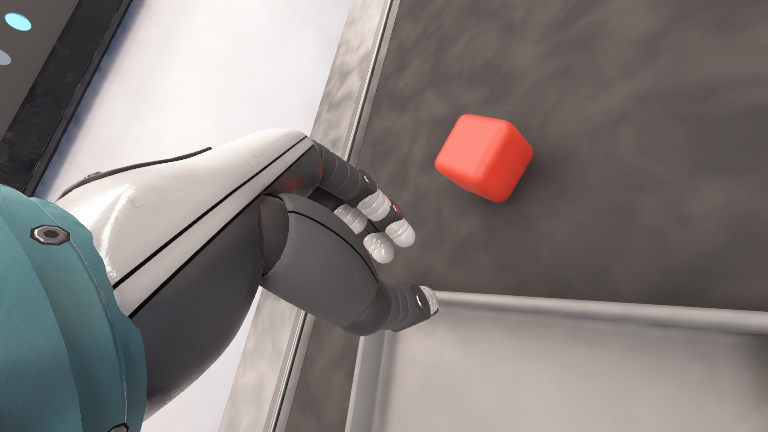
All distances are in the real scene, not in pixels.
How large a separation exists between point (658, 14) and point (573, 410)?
309 mm

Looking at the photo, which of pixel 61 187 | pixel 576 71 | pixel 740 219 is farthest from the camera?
pixel 61 187

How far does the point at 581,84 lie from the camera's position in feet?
0.92

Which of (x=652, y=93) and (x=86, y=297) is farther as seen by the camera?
(x=652, y=93)

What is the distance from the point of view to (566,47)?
11.87 inches

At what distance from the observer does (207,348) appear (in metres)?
0.06

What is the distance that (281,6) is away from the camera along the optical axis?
2.36 metres

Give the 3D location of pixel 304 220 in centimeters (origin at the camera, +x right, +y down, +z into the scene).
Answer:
(-2.2, 0.1, 8.5)

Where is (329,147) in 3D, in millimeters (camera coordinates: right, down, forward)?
(-106, -133, 608)

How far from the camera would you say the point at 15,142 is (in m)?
1.38

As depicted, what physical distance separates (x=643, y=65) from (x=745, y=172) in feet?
0.36

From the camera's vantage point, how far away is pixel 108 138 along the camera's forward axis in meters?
1.68

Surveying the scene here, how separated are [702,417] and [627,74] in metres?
0.24

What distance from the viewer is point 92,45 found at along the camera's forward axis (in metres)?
1.56

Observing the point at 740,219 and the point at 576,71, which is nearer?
the point at 740,219

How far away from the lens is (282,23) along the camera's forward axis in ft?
7.76

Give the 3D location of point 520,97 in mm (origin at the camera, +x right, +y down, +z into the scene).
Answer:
(140, -121, 320)

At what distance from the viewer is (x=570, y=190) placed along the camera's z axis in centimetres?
25.7

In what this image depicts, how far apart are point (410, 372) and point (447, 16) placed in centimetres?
47.0

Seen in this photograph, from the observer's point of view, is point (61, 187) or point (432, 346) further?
point (61, 187)

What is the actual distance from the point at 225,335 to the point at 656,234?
0.850 ft

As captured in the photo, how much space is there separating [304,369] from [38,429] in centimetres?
43.7

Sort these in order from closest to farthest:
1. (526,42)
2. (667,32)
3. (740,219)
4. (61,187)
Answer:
(740,219)
(667,32)
(526,42)
(61,187)
